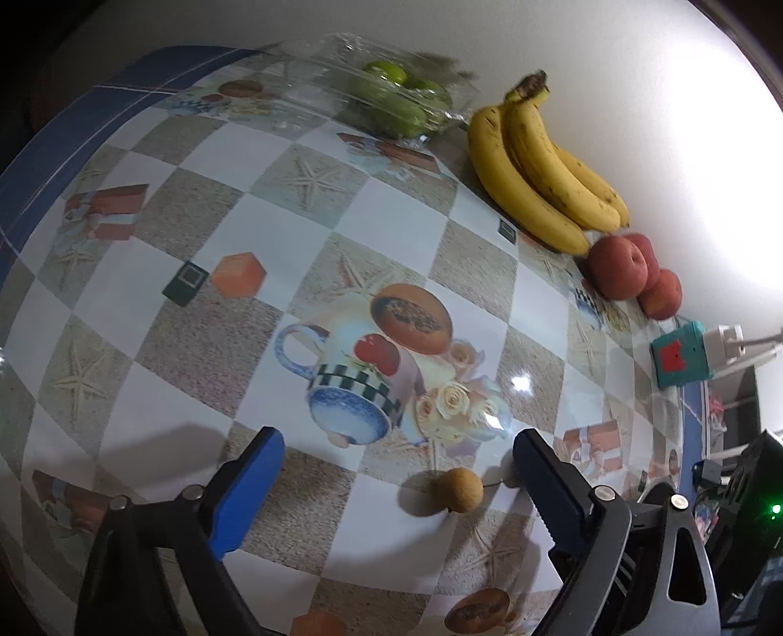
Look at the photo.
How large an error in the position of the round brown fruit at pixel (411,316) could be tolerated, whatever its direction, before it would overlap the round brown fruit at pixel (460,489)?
6.7 centimetres
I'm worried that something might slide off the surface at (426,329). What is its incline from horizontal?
1°
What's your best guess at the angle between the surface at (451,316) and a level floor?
0°
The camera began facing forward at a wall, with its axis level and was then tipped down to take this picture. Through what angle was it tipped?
61°
